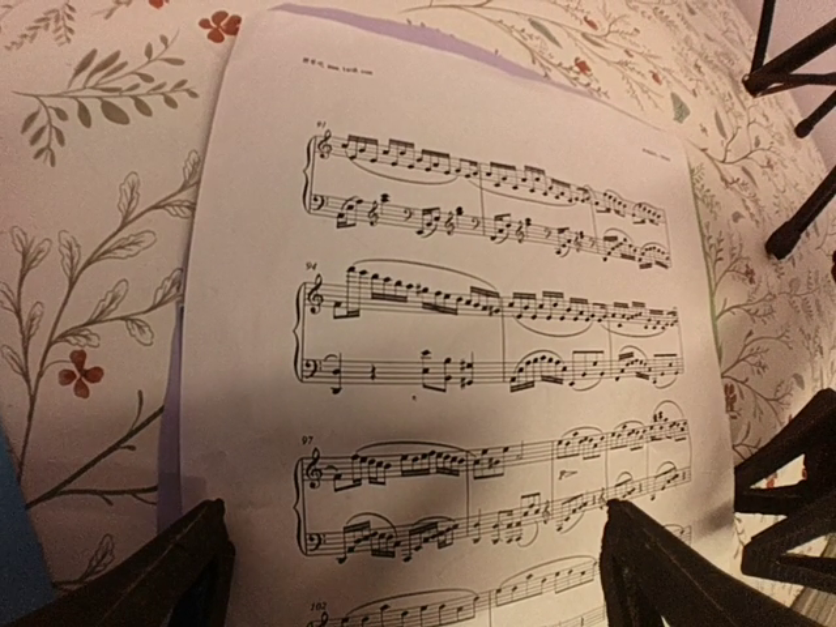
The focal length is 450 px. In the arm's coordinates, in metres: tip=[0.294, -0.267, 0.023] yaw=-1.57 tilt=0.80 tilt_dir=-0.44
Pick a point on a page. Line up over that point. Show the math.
Page: pixel (448, 349)
Where the gripper would land: (387, 517)
Error right in the picture ≈ 0.018 m
Error up in the picture ≈ 0.047 m
Picture right, in the arm's axes = (cos(yaw), sin(yaw)) = (cos(-1.57), sin(-1.57)) = (0.001, -1.000)
Picture up, in the arm's axes = (-sin(yaw), cos(yaw)) = (1.000, 0.001)
Move = error right × picture right + error up × picture up = 0.018 × (0.001, -1.000) + 0.047 × (1.000, 0.001) = (0.047, -0.018) m
New position = tip + move = (0.294, -0.267) + (0.047, -0.018) = (0.341, -0.285) m
Distance to move = √(0.047² + (-0.018)²) = 0.050 m
Lined up already (within 0.02 m)? 0.050 ≥ 0.02, so no
